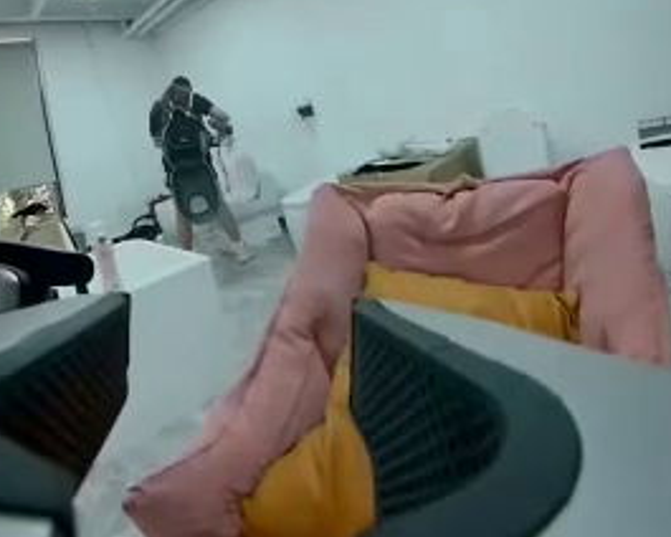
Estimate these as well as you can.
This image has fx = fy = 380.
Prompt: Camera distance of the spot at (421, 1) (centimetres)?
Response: 209.8

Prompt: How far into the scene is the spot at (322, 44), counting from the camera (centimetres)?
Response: 263.7

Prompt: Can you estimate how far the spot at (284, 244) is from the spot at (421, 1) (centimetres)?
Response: 209.8

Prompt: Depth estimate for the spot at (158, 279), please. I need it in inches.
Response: 50.7

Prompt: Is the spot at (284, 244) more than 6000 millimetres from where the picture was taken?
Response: No.

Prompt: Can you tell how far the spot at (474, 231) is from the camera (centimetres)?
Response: 71.4

